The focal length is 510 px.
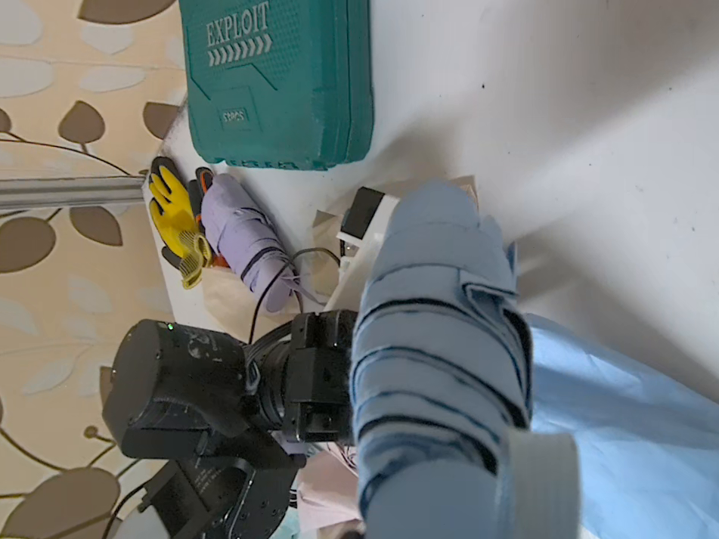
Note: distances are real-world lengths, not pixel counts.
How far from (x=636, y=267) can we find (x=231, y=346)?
0.814 ft

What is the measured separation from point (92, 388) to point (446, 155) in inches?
29.72

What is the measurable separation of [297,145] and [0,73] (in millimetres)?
445

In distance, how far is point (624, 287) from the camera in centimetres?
25.5

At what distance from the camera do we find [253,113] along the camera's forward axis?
1.455 feet

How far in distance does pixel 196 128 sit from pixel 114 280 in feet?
1.596

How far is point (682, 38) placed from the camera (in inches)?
8.51

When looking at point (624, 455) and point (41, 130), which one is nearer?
point (624, 455)

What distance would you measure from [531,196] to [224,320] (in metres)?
0.434

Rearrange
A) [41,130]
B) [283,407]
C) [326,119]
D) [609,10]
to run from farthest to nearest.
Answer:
[41,130]
[326,119]
[283,407]
[609,10]

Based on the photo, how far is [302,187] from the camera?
0.499 metres

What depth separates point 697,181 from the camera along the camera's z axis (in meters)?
0.219

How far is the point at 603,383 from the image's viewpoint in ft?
0.881

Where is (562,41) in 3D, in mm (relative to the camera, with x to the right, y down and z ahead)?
(113, -117, 265)

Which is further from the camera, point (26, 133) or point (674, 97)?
point (26, 133)

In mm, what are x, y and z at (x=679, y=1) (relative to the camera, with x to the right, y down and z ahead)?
(149, -117, 216)

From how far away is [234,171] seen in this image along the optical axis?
61.2 centimetres

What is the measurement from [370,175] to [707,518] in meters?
0.308

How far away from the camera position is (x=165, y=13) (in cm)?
60.4

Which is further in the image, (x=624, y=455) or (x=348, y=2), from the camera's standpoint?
(x=348, y=2)

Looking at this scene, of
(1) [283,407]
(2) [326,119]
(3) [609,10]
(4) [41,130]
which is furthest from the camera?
(4) [41,130]

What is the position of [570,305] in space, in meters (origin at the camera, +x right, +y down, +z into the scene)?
(0.126, 0.020, 0.282)

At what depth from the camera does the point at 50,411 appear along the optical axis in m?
0.840
